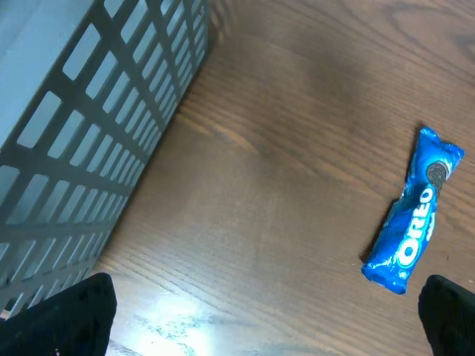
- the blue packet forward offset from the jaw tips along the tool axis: 0.216 m
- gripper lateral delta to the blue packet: right by 0.154 m
